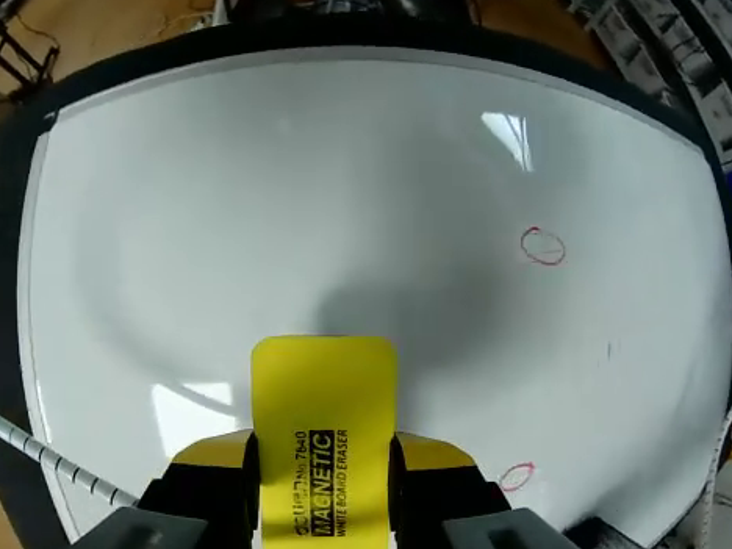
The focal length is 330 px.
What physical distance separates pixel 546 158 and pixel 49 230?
37.3cm

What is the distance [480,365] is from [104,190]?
26.9cm

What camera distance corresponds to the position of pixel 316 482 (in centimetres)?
8.7

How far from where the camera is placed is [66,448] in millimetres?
135

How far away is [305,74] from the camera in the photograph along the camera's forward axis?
0.195 meters

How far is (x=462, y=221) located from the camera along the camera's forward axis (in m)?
0.196

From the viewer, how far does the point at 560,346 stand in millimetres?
198

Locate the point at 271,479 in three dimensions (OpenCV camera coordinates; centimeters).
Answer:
(-2.8, 6.4, 8.5)

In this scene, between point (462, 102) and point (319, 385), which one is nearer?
point (319, 385)

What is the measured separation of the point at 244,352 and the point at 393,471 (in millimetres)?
113

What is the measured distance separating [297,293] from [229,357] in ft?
0.172

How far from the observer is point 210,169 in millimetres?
177

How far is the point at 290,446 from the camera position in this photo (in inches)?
3.46

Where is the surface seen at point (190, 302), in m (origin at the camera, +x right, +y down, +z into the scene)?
(-0.098, 0.015, 0.166)

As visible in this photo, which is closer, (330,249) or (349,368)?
(349,368)

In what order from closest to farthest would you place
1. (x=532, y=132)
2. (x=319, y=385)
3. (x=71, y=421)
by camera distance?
(x=319, y=385), (x=71, y=421), (x=532, y=132)

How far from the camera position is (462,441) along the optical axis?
0.588 ft

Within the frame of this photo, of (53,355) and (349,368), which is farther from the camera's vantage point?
(53,355)

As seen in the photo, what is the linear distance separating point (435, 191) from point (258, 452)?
0.555ft

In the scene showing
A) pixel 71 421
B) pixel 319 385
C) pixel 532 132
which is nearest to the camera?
pixel 319 385

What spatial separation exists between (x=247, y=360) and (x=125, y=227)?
0.115 meters

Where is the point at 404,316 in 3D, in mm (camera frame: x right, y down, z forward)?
(22, 23, 183)

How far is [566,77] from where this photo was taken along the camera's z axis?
0.779 ft
